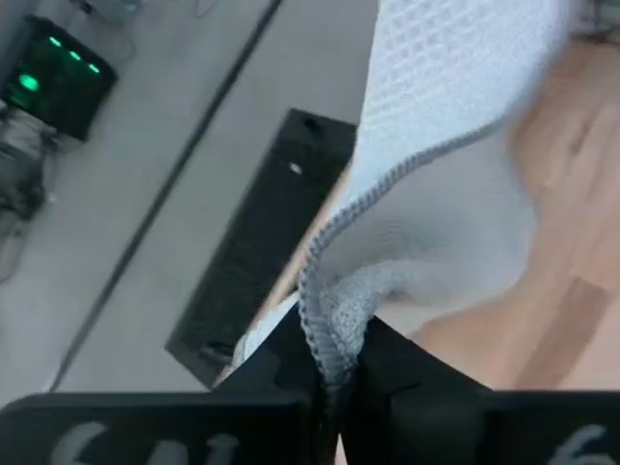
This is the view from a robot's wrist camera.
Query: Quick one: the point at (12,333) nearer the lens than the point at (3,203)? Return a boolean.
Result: true
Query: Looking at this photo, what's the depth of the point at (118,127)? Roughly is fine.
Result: 2.3 m
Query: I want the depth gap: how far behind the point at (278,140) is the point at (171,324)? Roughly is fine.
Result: 0.8 m
